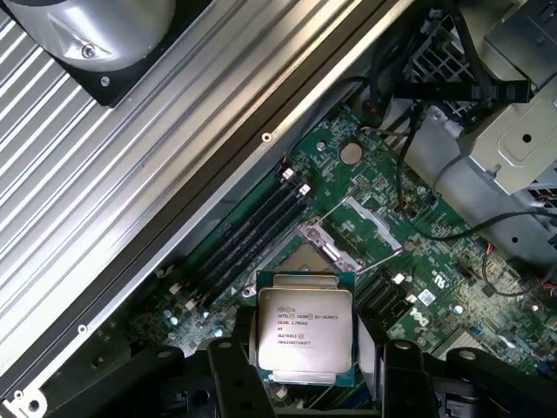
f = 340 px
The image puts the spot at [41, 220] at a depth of 0.36 metres.
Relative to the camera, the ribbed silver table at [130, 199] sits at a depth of 0.35 metres.
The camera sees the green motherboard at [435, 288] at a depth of 0.32 metres.
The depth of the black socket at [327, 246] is 0.31 metres.
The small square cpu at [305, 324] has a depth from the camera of 0.14 metres.
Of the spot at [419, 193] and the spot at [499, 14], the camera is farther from the spot at [419, 193].
